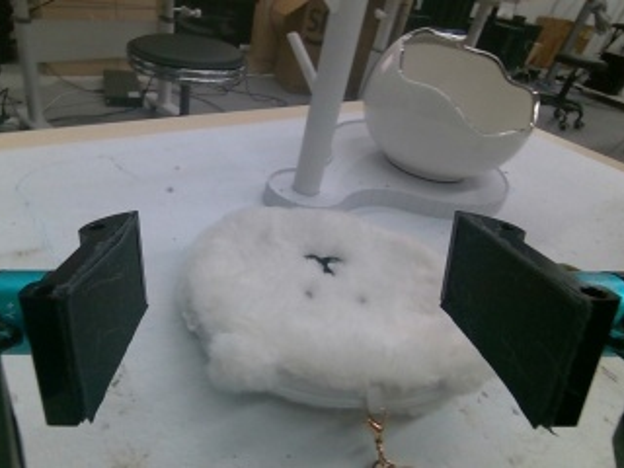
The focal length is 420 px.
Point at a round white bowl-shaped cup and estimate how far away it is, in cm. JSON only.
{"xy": [447, 112], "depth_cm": 29.6}
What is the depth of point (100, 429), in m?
0.159
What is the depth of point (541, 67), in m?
3.231
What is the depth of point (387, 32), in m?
2.248
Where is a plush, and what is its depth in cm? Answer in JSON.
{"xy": [322, 326], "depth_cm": 17.4}
